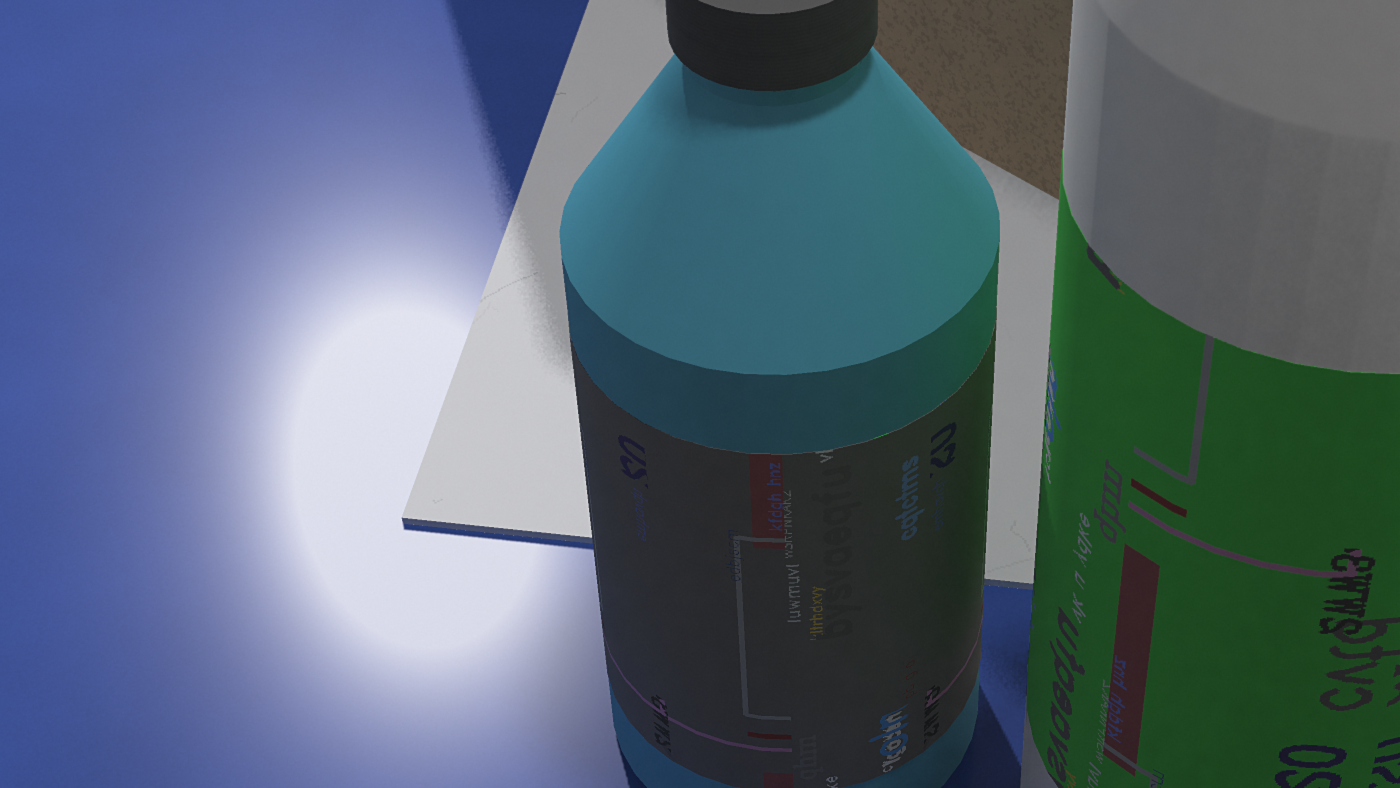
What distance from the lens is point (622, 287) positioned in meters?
0.370

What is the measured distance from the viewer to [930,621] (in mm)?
413

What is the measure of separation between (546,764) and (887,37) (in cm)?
20.2

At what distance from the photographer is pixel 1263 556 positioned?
13.13 inches

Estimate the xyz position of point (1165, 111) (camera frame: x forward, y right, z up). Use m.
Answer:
(0.298, 0.055, 0.033)

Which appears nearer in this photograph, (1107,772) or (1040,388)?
(1107,772)

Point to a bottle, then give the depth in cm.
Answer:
(785, 407), 36.7 cm

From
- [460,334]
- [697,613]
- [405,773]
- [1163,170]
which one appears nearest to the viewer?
[1163,170]

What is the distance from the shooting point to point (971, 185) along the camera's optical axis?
38.0 centimetres

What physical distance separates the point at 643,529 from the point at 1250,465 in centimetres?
11.0

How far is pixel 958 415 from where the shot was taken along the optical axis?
1.267 feet

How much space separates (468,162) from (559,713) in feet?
0.540

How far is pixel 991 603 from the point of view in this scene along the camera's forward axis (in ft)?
1.580

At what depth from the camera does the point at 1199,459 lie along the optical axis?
32.8cm

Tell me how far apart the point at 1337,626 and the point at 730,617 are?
102mm

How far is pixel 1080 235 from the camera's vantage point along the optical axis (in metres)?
0.329

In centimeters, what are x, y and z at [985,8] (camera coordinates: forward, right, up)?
(54.7, 6.1, 8.3)

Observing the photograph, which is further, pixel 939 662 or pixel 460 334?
pixel 460 334
